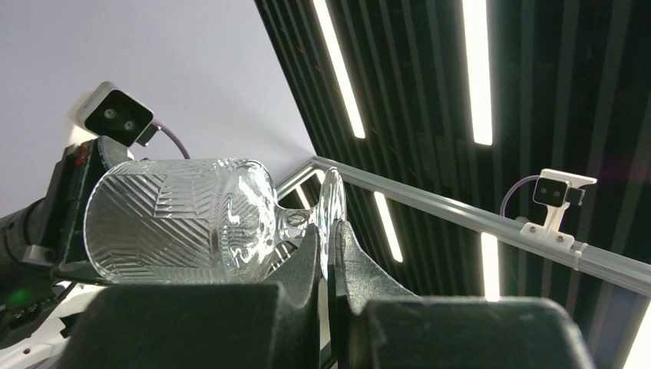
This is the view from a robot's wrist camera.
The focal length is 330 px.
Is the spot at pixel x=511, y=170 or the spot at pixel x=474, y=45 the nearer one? the spot at pixel x=474, y=45
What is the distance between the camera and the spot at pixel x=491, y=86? approx. 1.72 metres
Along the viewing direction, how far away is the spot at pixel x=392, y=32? approx. 2.05 metres
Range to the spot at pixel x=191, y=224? approx. 0.16 metres
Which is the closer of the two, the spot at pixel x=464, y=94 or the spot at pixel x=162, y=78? the spot at pixel x=162, y=78
